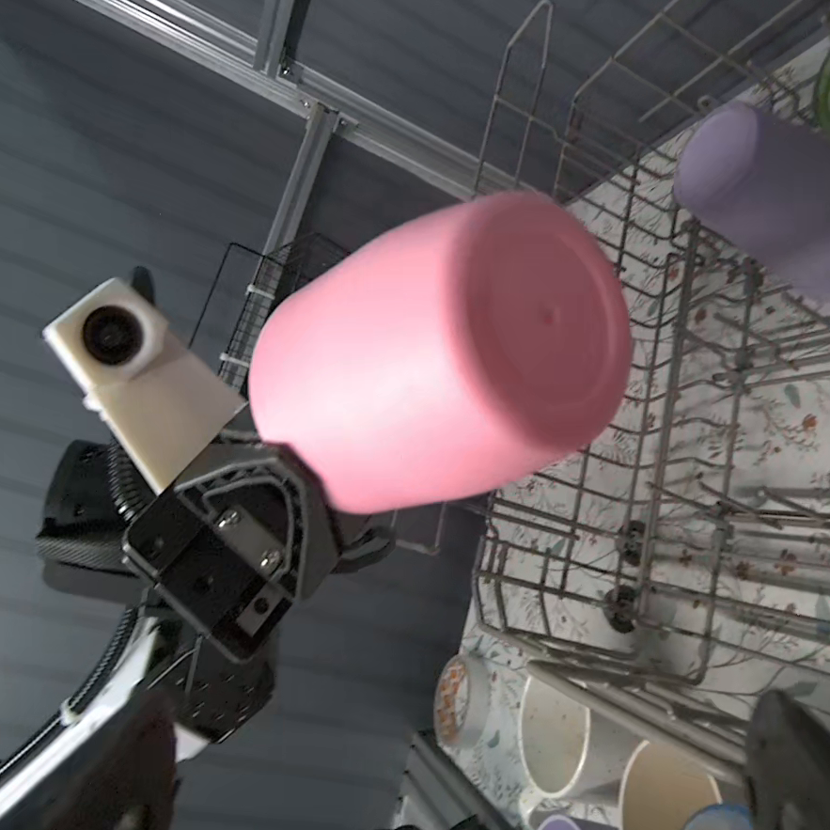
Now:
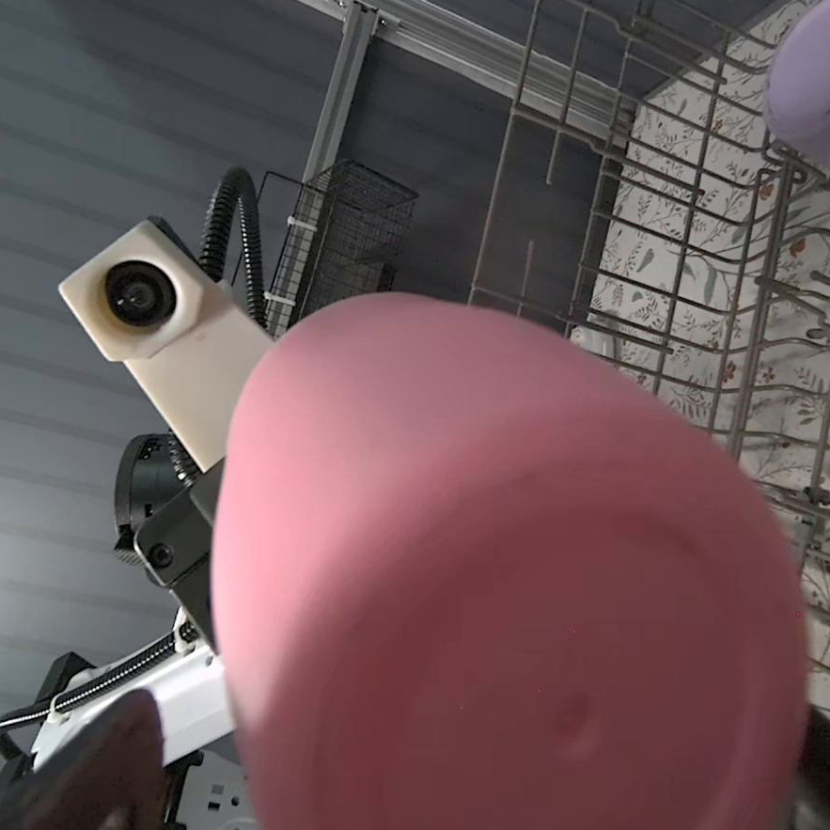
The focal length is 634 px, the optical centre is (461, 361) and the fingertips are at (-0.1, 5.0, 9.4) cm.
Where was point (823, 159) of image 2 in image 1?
[719, 223]
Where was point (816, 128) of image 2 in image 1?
[711, 201]
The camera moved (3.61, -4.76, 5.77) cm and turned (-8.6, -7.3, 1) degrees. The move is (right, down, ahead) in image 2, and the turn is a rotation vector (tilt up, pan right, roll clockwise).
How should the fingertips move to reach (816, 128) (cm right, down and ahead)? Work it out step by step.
In image 1: (711, 201)
Lens distortion: small
Corrected for the turn = (711, 201) rotated by (8.6, 7.3, -1) degrees = (823, 75)
Disparity in y = 75 - 128 = -53 px
Pixels from centre = 75 - 361 = -286 px
Depth = (focal length × move down - pixels from centre × move ahead) / disparity = (634 × (-4.76) - (-286) × 5.77) / (-53) = (-3017.84 - (-1650.22)) / (-53) = -1367.62 / (-53) = 25.8 cm
Right of the camera ≈ 14.5 cm
Down from the camera ≈ -8.9 cm
From the fingertips = (right, down, depth) - fingertips = (14.5, -8.9, 25.8) - (-0.1, 5.0, 9.4) = (14.6, -13.9, 16.4) cm
If I closed now, would that point be between the fingertips? no
